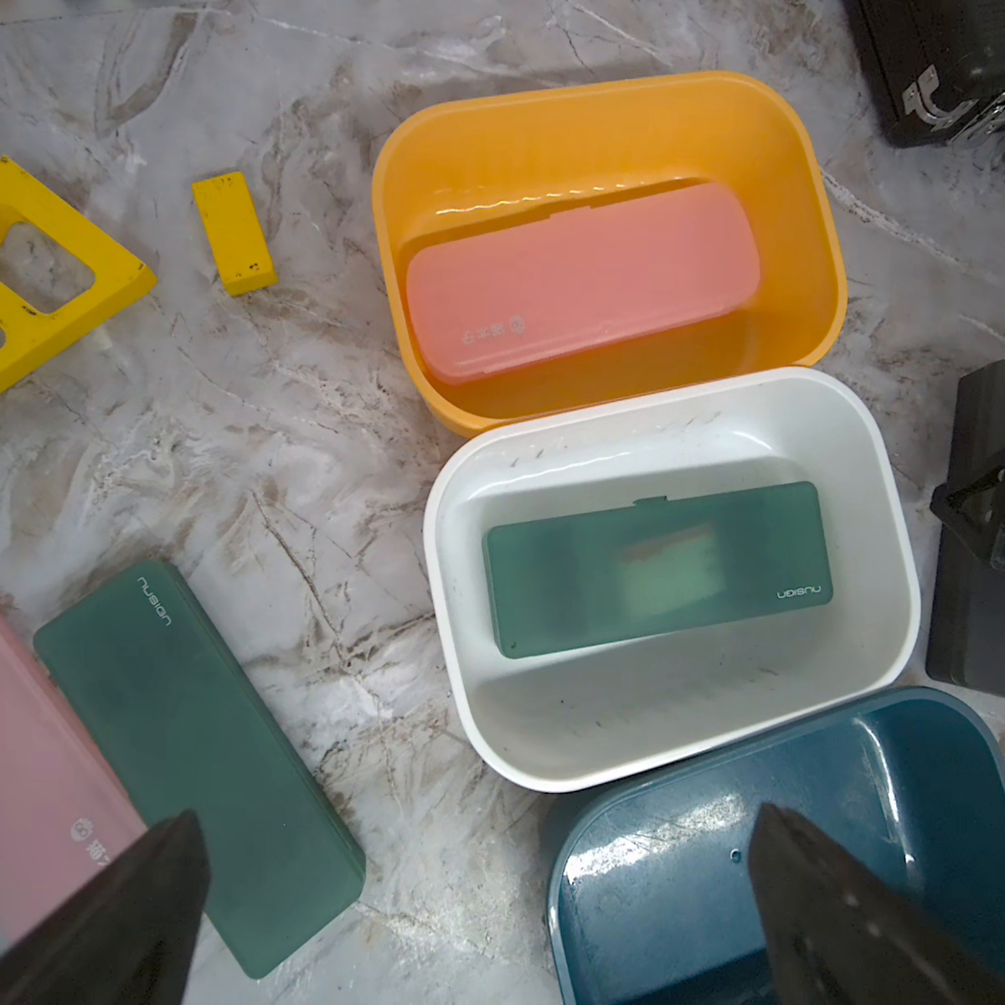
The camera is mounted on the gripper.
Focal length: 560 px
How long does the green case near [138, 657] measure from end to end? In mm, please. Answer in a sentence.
At full length, the green case near [138, 657] measures close to 194 mm.

